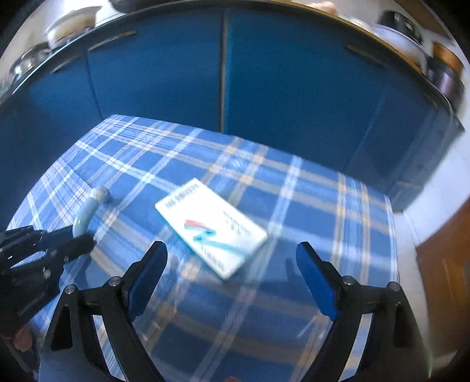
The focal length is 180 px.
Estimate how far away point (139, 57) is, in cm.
29.3
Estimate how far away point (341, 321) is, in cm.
4.5
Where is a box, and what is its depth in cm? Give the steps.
Position in the image: (211, 226)
Edges: (188, 246), (230, 203)
Size in pixels = √((230 − 188)² + (246 − 203)²) = 60 px
Physical size ≈ 4.8 cm
Distance from the camera = focal length × physical size / size in pixels = 180 × 4.8 / 60 = 14.4 cm
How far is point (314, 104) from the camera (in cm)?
39.9
